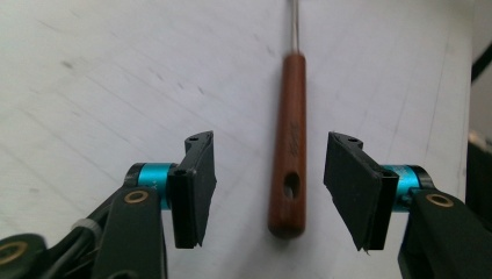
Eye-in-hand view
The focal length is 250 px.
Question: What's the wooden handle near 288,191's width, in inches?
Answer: 0.7 in.

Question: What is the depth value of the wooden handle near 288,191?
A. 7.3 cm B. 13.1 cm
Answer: B. 13.1 cm

